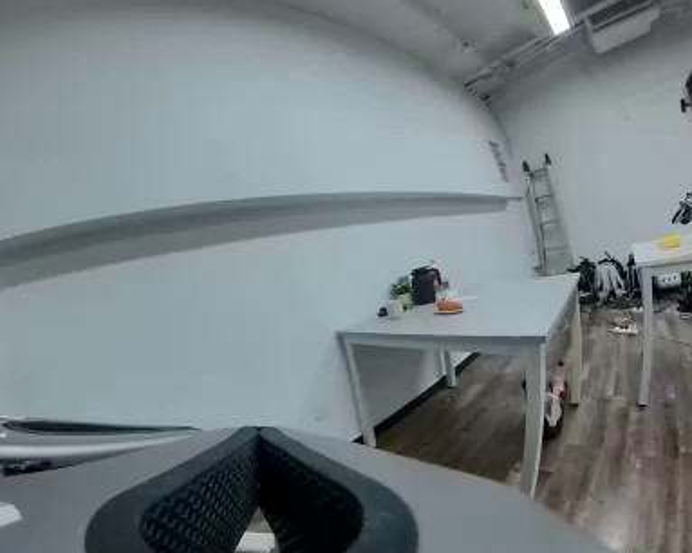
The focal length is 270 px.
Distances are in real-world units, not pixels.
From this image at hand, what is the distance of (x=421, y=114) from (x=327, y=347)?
216.0cm

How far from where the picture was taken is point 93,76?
74.6cm

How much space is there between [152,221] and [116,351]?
0.593m

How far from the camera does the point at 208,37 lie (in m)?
1.152

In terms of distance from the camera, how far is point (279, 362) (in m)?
1.276

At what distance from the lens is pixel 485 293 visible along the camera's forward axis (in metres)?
1.559

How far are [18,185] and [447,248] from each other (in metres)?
2.781

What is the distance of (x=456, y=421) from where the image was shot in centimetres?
160.5

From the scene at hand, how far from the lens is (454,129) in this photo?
2700 mm

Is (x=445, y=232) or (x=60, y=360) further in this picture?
(x=445, y=232)

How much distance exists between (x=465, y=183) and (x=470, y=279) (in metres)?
0.867

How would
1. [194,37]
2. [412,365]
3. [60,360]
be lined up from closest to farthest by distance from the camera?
1. [60,360]
2. [194,37]
3. [412,365]

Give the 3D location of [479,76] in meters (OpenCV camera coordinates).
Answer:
(1.920, -2.580, 3.234)

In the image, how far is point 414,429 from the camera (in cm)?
162.4

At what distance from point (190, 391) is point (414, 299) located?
136.8 centimetres

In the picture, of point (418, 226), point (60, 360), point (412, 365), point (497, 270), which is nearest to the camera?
point (60, 360)

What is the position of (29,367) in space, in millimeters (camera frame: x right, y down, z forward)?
(-1189, 366, 566)

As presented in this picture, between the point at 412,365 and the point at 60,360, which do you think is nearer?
the point at 60,360

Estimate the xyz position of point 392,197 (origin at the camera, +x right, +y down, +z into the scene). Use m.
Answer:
(0.341, -0.546, 1.948)

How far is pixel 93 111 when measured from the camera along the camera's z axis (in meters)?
0.749

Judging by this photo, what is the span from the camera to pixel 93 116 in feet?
2.457

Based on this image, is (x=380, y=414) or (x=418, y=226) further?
(x=418, y=226)

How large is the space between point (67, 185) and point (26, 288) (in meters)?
0.466
